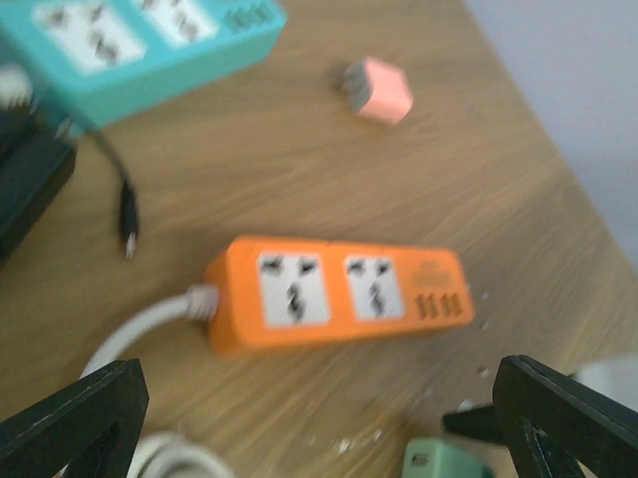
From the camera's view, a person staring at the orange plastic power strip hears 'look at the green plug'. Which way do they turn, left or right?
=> Right.
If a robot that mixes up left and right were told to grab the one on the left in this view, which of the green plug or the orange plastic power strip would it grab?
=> The green plug.
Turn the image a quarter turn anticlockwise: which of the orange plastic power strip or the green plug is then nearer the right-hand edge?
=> The green plug.
